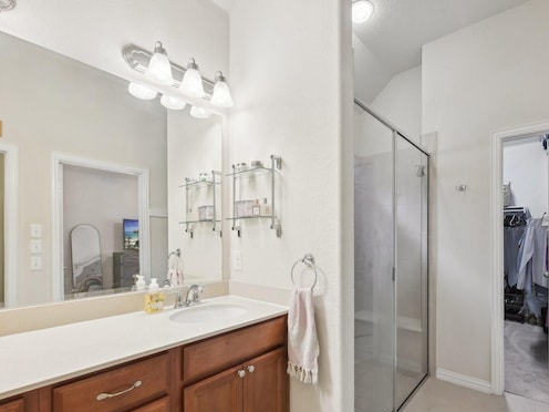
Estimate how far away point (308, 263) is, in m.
1.58
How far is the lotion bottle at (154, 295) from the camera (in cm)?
159.7
